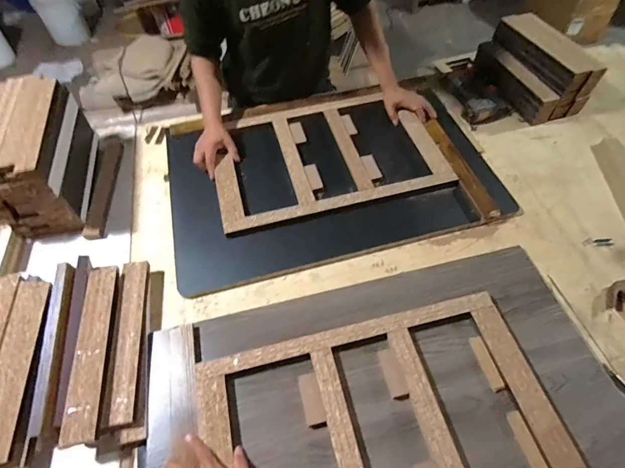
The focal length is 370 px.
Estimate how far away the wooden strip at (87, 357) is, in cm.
66.3
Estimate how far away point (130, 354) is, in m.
0.684
